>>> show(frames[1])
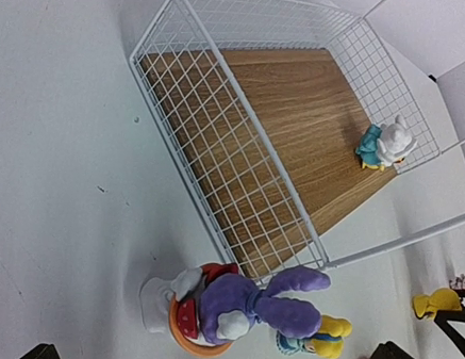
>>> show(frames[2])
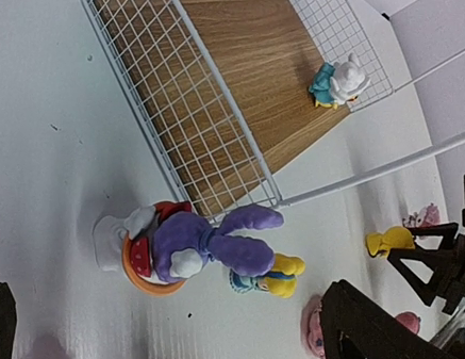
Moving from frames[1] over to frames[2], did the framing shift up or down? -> down
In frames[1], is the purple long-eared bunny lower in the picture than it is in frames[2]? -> yes
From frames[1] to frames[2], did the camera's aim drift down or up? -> down
